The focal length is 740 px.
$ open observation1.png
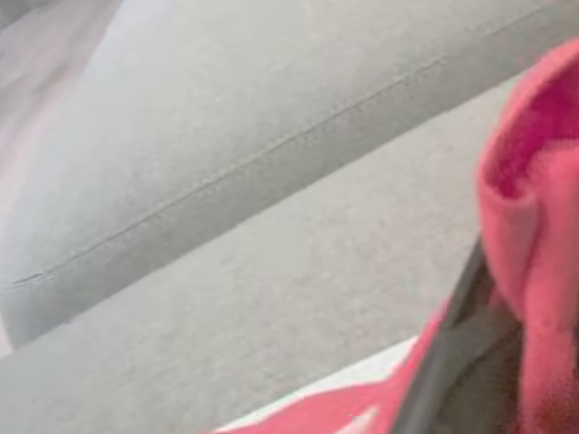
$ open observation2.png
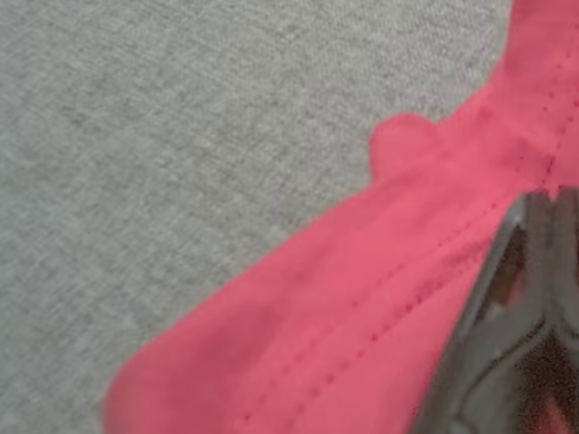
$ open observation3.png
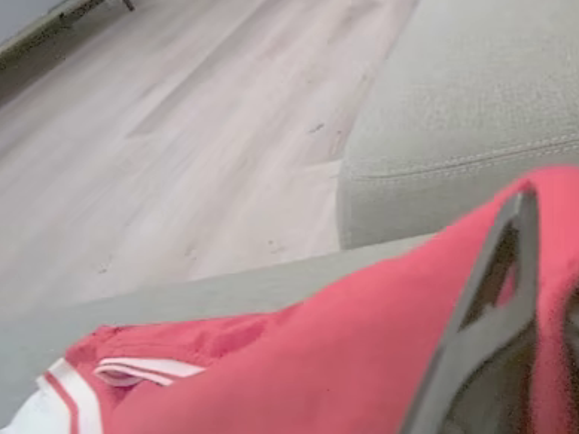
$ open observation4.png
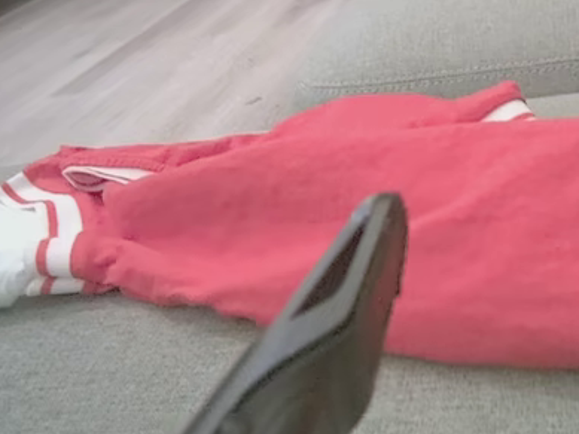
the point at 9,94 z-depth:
2.04 m
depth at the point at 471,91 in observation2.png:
0.13 m
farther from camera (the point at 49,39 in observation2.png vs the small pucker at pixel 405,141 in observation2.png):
the point at 49,39 in observation2.png
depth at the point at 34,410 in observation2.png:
0.12 m
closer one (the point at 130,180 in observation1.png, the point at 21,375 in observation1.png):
the point at 21,375 in observation1.png
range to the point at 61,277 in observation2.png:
0.13 m
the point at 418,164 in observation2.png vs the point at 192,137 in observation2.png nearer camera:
the point at 418,164 in observation2.png
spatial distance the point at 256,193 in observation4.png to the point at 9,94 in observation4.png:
1.87 m
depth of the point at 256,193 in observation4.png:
0.30 m
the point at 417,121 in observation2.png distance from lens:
0.13 m
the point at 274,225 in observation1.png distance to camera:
0.33 m
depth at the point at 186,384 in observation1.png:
0.27 m
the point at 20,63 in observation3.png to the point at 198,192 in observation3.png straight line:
1.82 m
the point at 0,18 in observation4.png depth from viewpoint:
2.83 m
